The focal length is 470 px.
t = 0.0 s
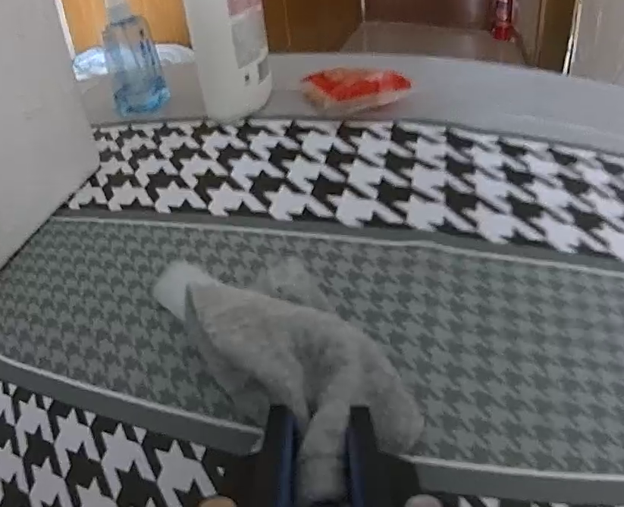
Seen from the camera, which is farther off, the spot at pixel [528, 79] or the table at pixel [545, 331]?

spot at pixel [528, 79]

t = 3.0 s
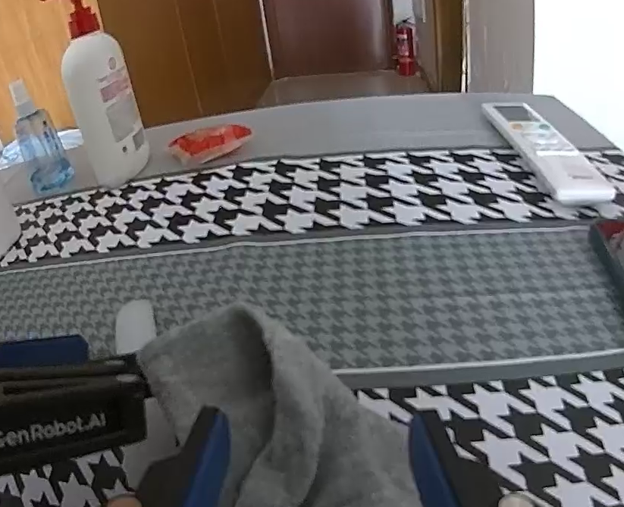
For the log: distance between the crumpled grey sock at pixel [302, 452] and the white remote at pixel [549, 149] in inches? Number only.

11.8

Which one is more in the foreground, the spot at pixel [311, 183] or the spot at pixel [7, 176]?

spot at pixel [311, 183]

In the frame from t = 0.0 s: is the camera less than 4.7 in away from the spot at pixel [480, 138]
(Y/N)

N.

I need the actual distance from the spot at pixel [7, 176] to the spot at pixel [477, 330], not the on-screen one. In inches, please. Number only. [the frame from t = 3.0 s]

24.2

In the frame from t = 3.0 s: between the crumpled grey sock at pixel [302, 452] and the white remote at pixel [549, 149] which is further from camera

white remote

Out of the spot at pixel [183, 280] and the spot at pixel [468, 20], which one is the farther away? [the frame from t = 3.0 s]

spot at pixel [468, 20]

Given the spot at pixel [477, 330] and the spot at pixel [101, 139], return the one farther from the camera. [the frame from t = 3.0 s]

spot at pixel [101, 139]

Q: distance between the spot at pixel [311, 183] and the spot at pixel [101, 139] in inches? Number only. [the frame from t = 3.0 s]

7.9

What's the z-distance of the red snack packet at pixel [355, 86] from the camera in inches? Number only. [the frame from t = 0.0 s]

12.4

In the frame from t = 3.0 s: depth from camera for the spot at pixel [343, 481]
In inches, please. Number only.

5.3

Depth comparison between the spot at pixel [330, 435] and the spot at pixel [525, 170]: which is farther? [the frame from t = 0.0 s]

spot at pixel [525, 170]

